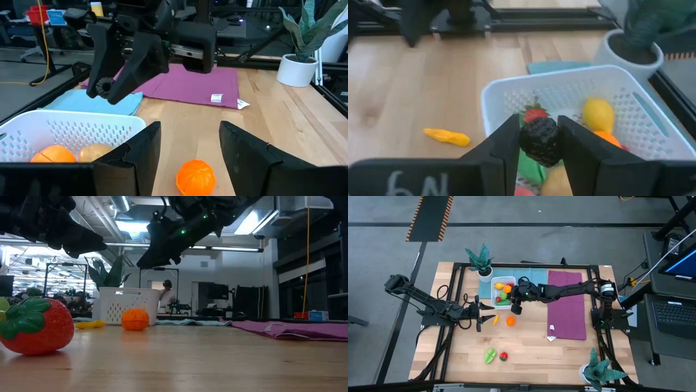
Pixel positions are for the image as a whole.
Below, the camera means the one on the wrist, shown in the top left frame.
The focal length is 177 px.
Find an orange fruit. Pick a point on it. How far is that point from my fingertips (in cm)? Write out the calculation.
Where the fingertips would meet: at (191, 130), depth ~ 11.0 cm
Orange fruit: at (196, 177), depth ~ 22.9 cm
Ahead = object depth - fingertip depth = 22.9 - 11.0 = 11.9 cm
Right of the fingertips ~ 1.7 cm
Down from the fingertips ~ 8.2 cm
Total distance = sqrt(ahead**2 + right**2 + down**2) = sqrt(11.9**2 + 1.7**2 + 8.2**2) = 14.6 cm
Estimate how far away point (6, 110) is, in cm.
190.8
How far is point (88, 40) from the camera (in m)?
0.23
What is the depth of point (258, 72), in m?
0.64
